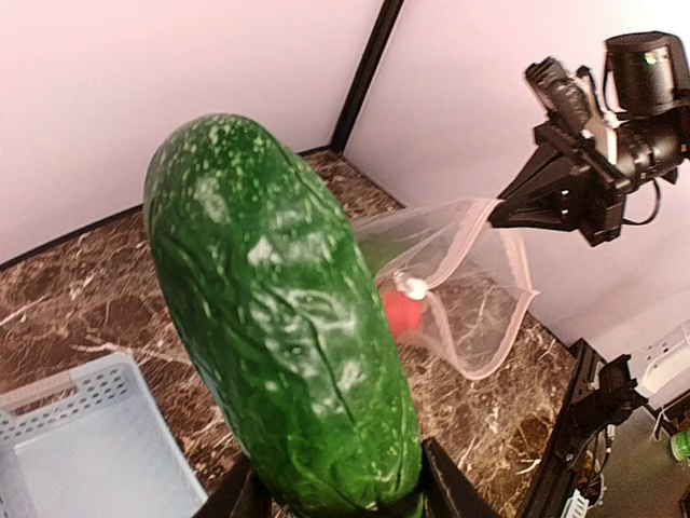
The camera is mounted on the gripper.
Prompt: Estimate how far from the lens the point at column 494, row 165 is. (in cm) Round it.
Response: about 67 cm

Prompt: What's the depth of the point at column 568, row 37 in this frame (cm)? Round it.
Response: about 47 cm

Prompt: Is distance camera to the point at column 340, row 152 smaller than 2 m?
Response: yes

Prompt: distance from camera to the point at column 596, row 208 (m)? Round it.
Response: about 0.23 m

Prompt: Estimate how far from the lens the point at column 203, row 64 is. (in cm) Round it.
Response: about 47 cm

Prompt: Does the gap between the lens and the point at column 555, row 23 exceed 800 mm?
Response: no

